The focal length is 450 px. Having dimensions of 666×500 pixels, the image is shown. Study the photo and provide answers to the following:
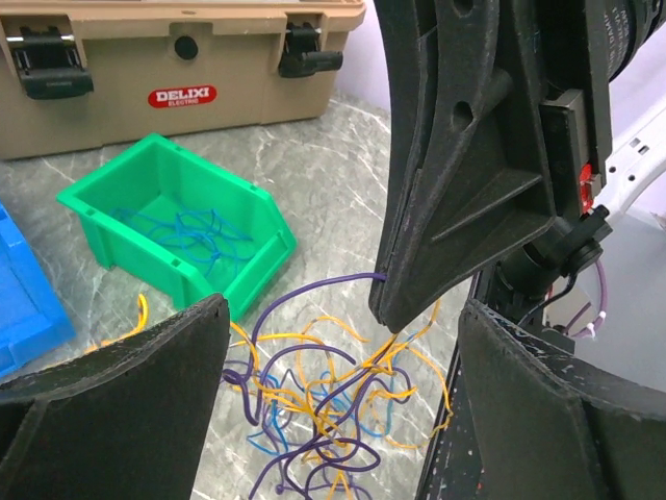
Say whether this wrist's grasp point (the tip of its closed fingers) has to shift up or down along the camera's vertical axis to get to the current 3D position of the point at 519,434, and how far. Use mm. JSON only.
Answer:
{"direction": "down", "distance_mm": 19}

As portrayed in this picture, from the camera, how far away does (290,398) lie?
404 mm

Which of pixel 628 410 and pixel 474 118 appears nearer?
pixel 628 410

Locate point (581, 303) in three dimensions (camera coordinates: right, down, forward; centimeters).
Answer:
(31.3, 6.7, 54.4)

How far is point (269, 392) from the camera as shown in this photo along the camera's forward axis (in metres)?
0.400

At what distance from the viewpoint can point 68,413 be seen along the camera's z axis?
0.229 feet

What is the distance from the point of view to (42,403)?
0.216 ft

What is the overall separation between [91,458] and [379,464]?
351 millimetres

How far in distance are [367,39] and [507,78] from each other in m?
0.648

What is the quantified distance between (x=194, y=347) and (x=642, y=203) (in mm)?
801

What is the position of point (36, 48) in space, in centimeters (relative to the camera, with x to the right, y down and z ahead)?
(-25.7, -17.6, 40.7)

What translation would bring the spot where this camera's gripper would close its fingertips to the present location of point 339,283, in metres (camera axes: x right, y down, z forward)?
(0.005, 0.019, 0.345)

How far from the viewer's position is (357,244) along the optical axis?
0.537 m

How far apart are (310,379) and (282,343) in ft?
0.148

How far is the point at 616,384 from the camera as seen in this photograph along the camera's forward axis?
2.99 inches

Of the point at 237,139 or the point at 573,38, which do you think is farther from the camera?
the point at 237,139

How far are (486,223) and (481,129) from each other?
0.126 feet

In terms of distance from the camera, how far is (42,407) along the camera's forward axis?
0.213 feet

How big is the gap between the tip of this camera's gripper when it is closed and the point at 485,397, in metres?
0.055

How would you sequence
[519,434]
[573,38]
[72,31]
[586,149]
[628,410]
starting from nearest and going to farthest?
[628,410] → [519,434] → [573,38] → [586,149] → [72,31]

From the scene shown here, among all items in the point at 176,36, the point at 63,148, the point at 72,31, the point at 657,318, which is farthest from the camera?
the point at 657,318

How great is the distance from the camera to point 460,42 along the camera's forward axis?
134 millimetres

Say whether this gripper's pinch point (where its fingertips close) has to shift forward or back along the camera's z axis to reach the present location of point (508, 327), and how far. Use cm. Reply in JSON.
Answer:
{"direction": "back", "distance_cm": 3.9}

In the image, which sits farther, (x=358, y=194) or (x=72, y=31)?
(x=358, y=194)

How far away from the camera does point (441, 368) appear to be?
45.2 centimetres

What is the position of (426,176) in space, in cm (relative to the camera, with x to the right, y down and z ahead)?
(3.2, -2.5, 15.4)

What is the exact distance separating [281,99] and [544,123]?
0.505 metres
